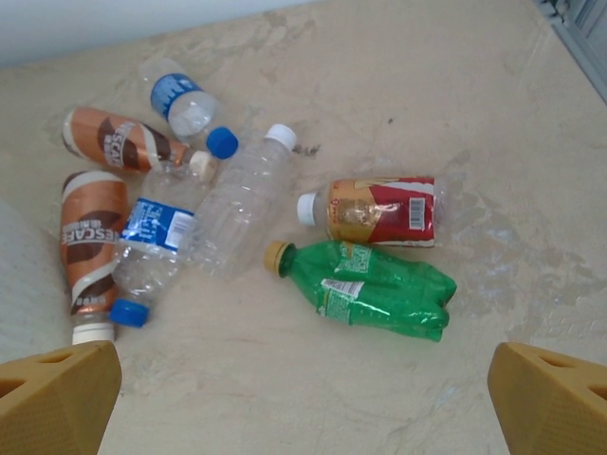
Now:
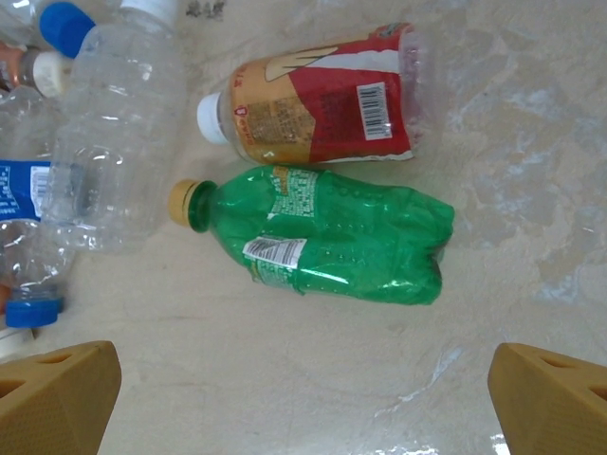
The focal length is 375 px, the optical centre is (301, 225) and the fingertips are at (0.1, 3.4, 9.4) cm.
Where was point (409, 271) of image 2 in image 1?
[429, 306]
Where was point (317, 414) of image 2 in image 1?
[343, 430]
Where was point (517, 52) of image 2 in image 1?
[490, 208]
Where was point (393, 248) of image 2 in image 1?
[420, 292]
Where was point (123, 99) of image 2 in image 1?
[259, 182]
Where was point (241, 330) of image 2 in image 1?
[292, 355]
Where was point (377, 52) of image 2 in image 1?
[422, 184]
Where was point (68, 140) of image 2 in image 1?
[220, 197]
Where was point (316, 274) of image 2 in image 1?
[367, 306]
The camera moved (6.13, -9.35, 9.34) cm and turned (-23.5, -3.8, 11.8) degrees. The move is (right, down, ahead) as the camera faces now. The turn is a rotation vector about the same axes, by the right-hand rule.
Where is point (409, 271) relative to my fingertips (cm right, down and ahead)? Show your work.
In image 1: (429, 306)
Lens distortion: small
Without the rotation = (429, 306) rotated by (23.5, 3.8, -11.8) degrees = (457, 119)
Shift in y = 119 - 271 = -152 px
Pixels from centre = 119 - 225 = -106 px
Depth = (focal length * move down - pixels from centre * move ahead) / shift = (375 * (-9.35) - (-106) * 9.34) / (-152) = (-3506.25 - (-990.04)) / (-152) = -2516.21 / (-152) = 16.6 cm
Right of the camera = (x - centre x) * depth / focal length = (409 - 301) * 16.6 / 375 = 4.8 cm
Down from the camera = (y - centre y) * depth / focal length = (271 - 225) * 16.6 / 375 = 2.0 cm
Offset = (right, down, depth) - fingertips = (4.8, 2.0, 16.6) - (0.1, 3.4, 9.4) = (4.7, -1.4, 7.2) cm
Would closing now pinch that exact spot? no
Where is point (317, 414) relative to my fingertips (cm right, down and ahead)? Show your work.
In image 1: (343, 430)
Lens distortion: small
Without the rotation = (343, 430) rotated by (23.5, 3.8, -11.8) degrees = (384, 248)
Shift in y = 248 - 414 = -166 px
Pixels from centre = 248 - 225 = 23 px
Depth = (focal length * move down - pixels from centre * move ahead) / shift = (375 * (-9.35) - 23 * 9.34) / (-166) = (-3506.25 - 214.82) / (-166) = -3721.07 / (-166) = 22.4 cm
Right of the camera = (x - centre x) * depth / focal length = (317 - 301) * 22.4 / 375 = 1.0 cm
Down from the camera = (y - centre y) * depth / focal length = (414 - 225) * 22.4 / 375 = 11.3 cm
Offset = (right, down, depth) - fingertips = (1.0, 11.3, 22.4) - (0.1, 3.4, 9.4) = (0.9, 7.9, 13.0) cm
Would closing now pinch that exact spot? no
